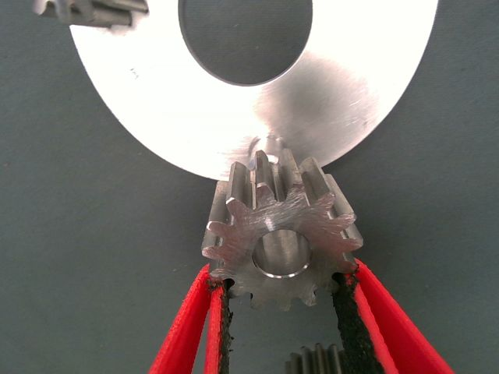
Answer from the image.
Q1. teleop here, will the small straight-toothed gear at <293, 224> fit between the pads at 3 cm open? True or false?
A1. false

